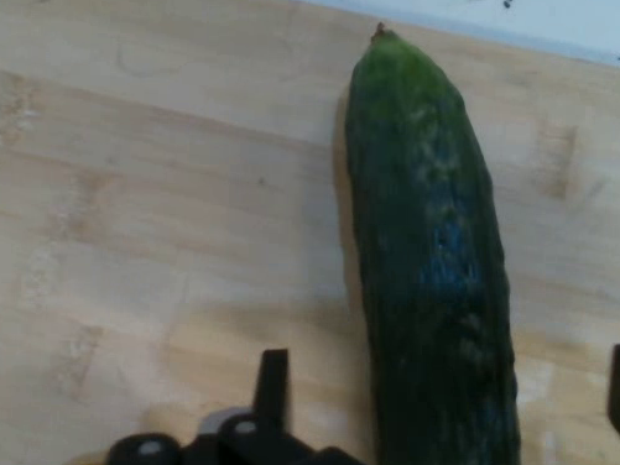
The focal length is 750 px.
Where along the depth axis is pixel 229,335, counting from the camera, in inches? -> Around 9.4 in
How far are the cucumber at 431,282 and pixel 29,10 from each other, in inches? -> Around 6.8 in
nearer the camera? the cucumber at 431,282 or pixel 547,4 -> The cucumber at 431,282
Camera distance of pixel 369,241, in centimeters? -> Around 20.8 cm
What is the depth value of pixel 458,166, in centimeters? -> Around 20.1 cm
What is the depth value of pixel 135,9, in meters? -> Around 0.261 m
